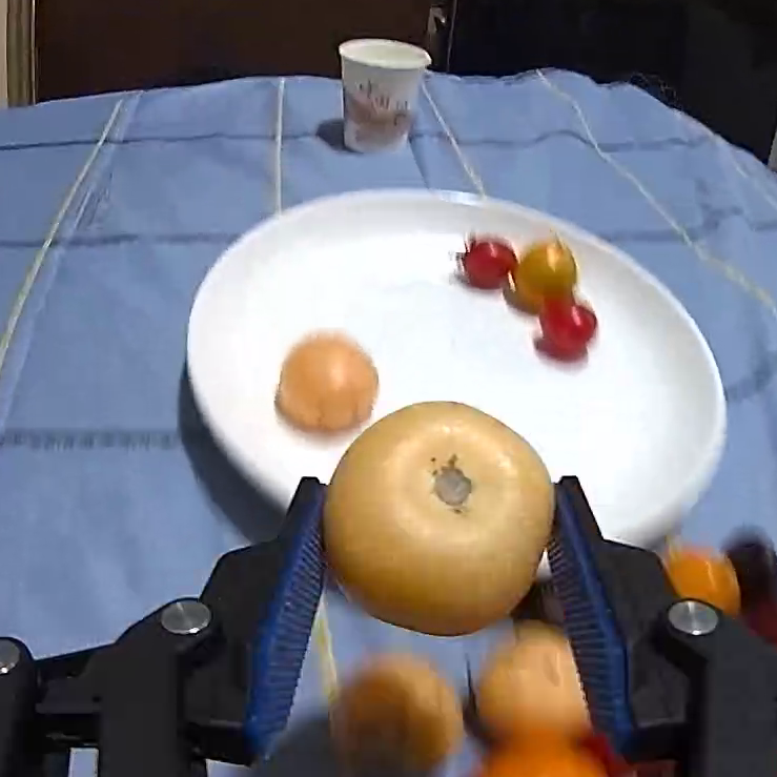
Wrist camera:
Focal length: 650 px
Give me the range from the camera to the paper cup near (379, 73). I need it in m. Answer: 0.465 meters.
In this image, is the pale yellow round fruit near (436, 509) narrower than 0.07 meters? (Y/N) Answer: Y.
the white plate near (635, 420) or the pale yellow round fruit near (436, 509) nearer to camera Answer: The pale yellow round fruit.
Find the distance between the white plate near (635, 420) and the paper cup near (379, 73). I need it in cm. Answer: 32.2 centimeters.
